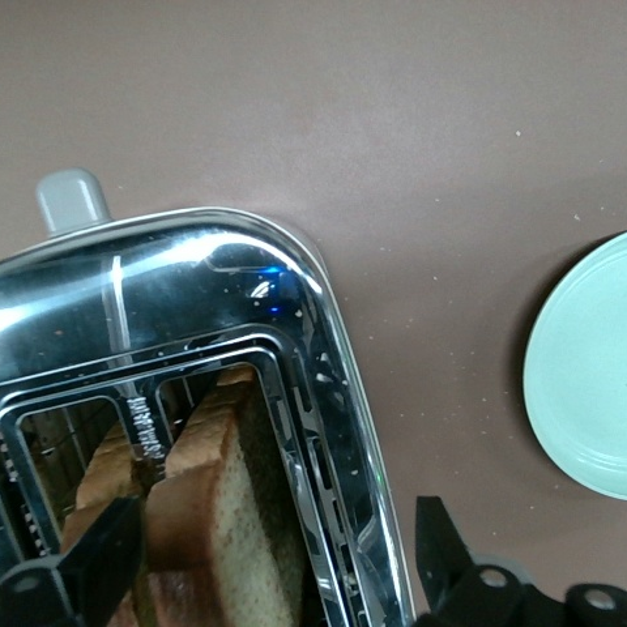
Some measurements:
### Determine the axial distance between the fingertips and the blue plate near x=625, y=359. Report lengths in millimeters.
Something like 196 mm.

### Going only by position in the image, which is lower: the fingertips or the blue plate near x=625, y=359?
In the image, the fingertips appear lower than the blue plate near x=625, y=359.

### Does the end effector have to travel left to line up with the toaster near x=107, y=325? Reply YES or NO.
YES

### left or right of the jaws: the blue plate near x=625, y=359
Right, no doubt.

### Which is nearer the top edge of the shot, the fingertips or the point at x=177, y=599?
The fingertips are closer to the top edge than the point at x=177, y=599.

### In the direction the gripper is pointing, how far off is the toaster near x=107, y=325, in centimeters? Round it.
I'd say 1 cm.

